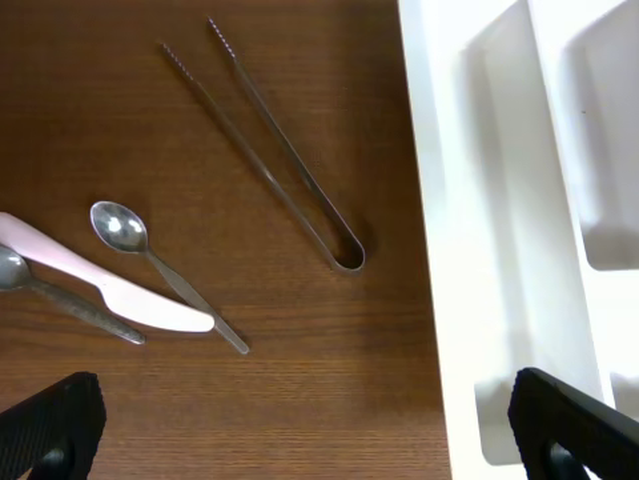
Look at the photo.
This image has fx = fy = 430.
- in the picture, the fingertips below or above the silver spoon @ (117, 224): Below
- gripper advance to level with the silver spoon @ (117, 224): 7 in
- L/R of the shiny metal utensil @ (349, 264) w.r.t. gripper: Right
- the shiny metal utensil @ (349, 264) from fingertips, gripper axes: 1 in to the right, 3 in down and 8 in forward
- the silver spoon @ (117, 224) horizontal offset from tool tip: 5 in to the left
